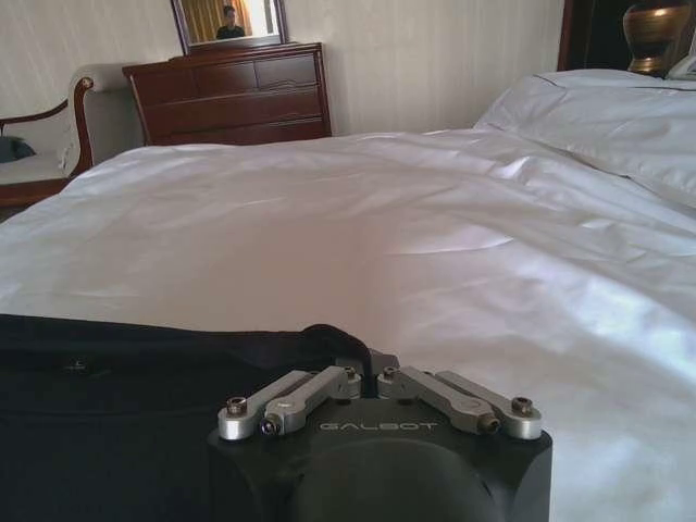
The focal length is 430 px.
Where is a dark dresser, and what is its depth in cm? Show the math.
Pixel: (259, 95)
Opposite edges: (138, 107), (326, 88)
Size in the image = sqrt((326 - 138)^2 + (107 - 88)^2) = 189 px
Actual size ≈ 113.5 cm
Distance from the camera = focal length * actual size / size in the image = 430 * 113.5 / 189 = 258.2 cm
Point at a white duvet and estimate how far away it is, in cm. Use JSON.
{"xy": [476, 255], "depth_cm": 44.3}
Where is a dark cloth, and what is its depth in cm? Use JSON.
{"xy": [225, 33], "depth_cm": 277.7}
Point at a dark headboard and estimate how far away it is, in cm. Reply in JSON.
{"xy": [593, 42], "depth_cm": 264.2}
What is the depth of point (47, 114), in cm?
293.6
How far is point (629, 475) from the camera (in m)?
0.23
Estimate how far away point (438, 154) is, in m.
0.90
